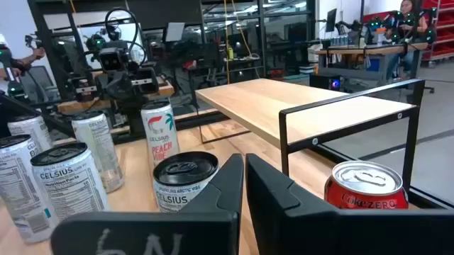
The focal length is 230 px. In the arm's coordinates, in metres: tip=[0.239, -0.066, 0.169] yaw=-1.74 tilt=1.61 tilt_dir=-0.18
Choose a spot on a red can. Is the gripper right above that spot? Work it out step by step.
Red can: at (363, 185)
Where the gripper would land: (253, 230)
Gap right in the image: about 0.101 m
Gap up in the image: about 0.073 m
Image right, in the arm's axes = (cos(yaw), sin(yaw)) = (cos(-1.74), sin(-1.74)) = (-0.168, -0.986)
Image up, in the arm's axes = (-sin(yaw), cos(yaw)) = (0.986, -0.168)
Move = gap right * image right + gap up * image up = 0.101 * (-0.168, -0.986) + 0.073 * (0.986, -0.168) = (0.055, -0.112) m
New position = tip + move = (0.239, -0.066) + (0.055, -0.112) = (0.294, -0.178) m
Distance to move = sqrt(0.055^2 + (-0.112)^2) = 0.125 m
Lined up (within 0.02 m)? 0.125 >= 0.02, so no
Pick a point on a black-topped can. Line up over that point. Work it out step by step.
Black-topped can: at (183, 173)
Where the gripper would land: (253, 230)
Gap right in the image: about -0.051 m
Gap up in the image: about 0.073 m
Image right, in the arm's axes = (cos(yaw), sin(yaw)) = (cos(-1.74), sin(-1.74)) = (-0.168, -0.986)
Image up, in the arm's axes = (-sin(yaw), cos(yaw)) = (0.986, -0.168)
Move = gap right * image right + gap up * image up = -0.051 * (-0.168, -0.986) + 0.073 * (0.986, -0.168) = (0.081, 0.038) m
New position = tip + move = (0.239, -0.066) + (0.081, 0.038) = (0.320, -0.028) m
Distance to move = sqrt(0.081^2 + 0.038^2) = 0.089 m
Lined up already (within 0.02 m)? 0.089 >= 0.02, so no
